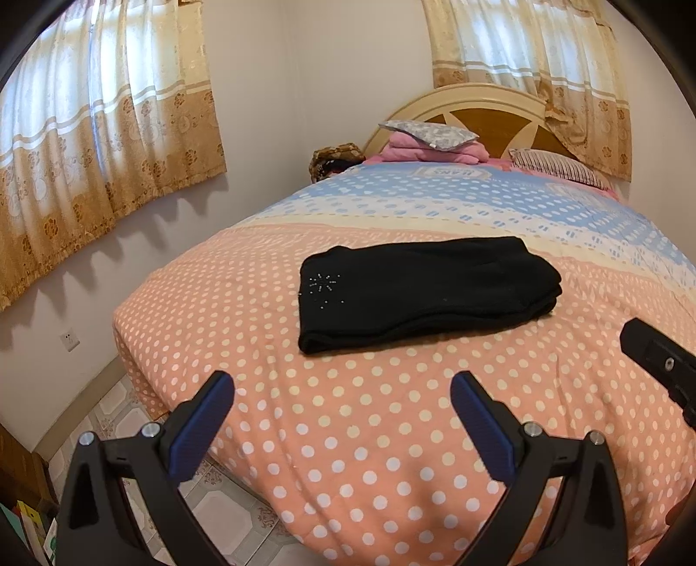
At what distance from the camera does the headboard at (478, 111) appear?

44.1 inches.

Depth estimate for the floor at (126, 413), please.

30.6 inches.

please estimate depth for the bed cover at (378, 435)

6.1 inches.

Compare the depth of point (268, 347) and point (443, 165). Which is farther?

Point (443, 165).

